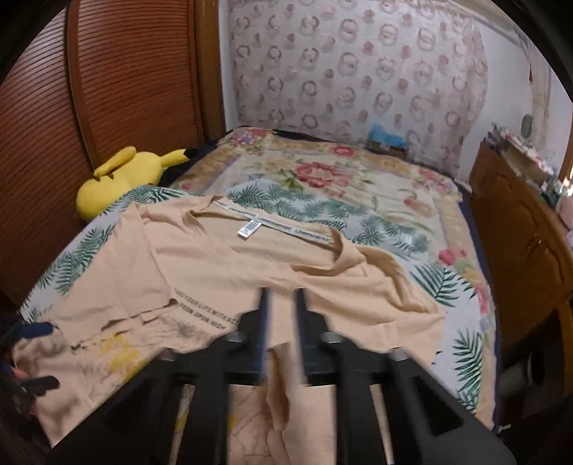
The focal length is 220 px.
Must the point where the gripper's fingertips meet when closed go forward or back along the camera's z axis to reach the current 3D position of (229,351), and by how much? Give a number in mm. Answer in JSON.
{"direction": "back", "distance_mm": 58}

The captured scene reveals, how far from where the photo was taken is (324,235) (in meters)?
0.278

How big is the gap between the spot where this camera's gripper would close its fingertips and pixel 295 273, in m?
0.118

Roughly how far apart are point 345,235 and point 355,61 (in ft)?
5.314

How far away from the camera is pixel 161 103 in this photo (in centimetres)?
82.0

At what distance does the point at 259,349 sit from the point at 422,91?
198.4 cm

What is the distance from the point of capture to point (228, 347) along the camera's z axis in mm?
73

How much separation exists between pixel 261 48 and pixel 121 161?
5.420ft

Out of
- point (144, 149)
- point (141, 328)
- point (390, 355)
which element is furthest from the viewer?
point (144, 149)

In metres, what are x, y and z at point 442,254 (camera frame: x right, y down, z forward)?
(0.558, 0.060, 0.610)

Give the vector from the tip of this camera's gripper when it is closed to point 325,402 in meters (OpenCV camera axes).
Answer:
(0.037, 0.105, 0.018)

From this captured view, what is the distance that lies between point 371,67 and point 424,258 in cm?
158.2

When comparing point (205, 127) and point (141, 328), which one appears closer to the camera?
point (141, 328)

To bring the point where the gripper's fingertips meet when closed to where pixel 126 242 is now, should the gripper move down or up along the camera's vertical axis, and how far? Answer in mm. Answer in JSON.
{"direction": "up", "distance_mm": 29}

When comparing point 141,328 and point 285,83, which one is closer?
point 141,328

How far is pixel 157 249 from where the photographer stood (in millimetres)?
279

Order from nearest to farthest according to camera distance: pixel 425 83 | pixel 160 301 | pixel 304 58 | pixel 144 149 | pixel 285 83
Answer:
1. pixel 160 301
2. pixel 144 149
3. pixel 425 83
4. pixel 304 58
5. pixel 285 83

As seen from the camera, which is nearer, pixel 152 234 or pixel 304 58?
pixel 152 234

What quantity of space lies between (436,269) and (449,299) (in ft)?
0.162

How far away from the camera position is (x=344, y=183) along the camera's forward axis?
919mm

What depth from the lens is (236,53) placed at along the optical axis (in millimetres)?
1497

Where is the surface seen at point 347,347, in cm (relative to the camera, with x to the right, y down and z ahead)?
(2.5, 4.2, 7.3)

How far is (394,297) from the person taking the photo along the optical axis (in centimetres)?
21.4

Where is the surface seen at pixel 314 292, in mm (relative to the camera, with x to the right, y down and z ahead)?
(35, 58, 223)

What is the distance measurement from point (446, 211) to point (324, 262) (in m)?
0.900

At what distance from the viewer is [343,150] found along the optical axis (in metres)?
1.151

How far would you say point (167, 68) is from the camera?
2.439 ft
